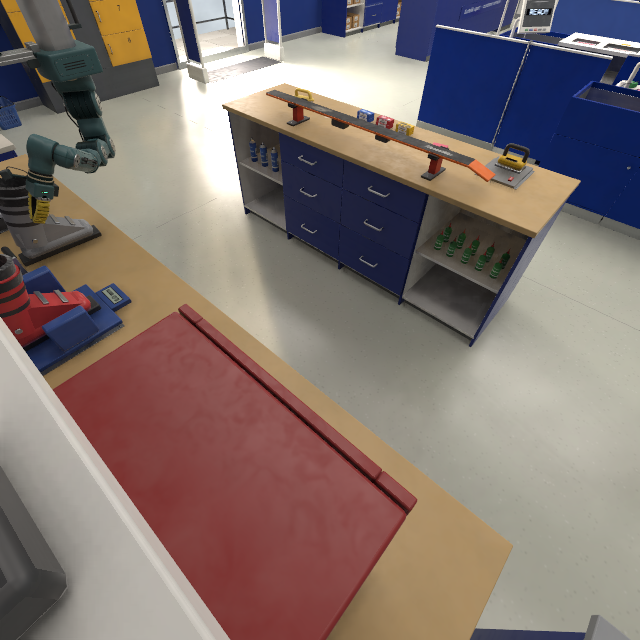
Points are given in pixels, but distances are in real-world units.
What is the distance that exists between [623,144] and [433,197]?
6.539 ft

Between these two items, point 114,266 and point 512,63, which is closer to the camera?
point 114,266

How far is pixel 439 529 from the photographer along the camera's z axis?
83.1 centimetres

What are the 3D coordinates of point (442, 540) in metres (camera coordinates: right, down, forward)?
(0.280, 0.504, 0.817)

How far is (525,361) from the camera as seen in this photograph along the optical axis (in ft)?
7.271

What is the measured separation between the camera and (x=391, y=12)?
310.70 inches

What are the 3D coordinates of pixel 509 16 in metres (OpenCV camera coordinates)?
(4.098, -6.563, 7.725)

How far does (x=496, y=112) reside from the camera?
12.491 ft

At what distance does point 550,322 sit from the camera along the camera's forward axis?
2.423 m

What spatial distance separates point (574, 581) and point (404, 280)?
5.498 feet

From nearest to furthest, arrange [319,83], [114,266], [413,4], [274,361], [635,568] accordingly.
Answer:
[274,361] → [114,266] → [635,568] → [319,83] → [413,4]

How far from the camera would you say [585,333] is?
2.364m

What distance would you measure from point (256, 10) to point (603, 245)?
6.874m

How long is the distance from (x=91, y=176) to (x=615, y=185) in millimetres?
4782

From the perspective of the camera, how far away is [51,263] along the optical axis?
141.7 centimetres

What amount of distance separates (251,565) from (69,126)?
18.638 ft

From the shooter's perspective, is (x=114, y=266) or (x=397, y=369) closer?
(x=114, y=266)

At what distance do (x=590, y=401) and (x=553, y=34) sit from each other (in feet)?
14.630

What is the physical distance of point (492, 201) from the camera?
173.7 centimetres

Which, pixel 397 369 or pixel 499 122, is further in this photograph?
pixel 499 122

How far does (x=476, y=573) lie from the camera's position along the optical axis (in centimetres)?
77.7

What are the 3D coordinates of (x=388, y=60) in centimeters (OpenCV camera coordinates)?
(121.1, -458.7, 631.4)

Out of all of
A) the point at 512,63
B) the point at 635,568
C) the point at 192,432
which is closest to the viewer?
the point at 192,432
